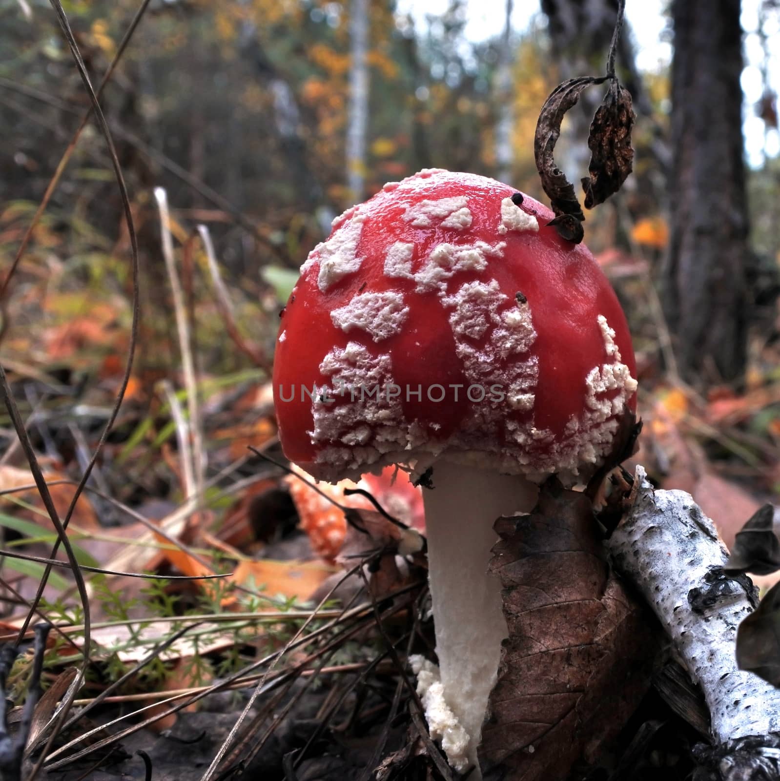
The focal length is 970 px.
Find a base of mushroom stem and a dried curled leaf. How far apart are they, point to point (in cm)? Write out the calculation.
Base of mushroom stem: pixel (467, 583), depth ≈ 18.8 cm
Dried curled leaf: pixel (599, 144), depth ≈ 17.3 cm
Offset in the image plane ≈ 8.4 cm
Depth offset = 18.8 − 17.3 = 1.5 cm
Distance = √(offset in the image plane² + depth offset²) = √(8.4² + 1.5²) = 8.5 cm
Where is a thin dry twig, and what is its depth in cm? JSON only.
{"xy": [187, 359], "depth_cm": 30.3}
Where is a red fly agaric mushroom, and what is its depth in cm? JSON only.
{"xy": [456, 380], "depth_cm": 16.4}
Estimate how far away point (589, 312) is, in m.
0.172
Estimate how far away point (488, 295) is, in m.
0.165
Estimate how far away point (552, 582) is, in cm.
17.2
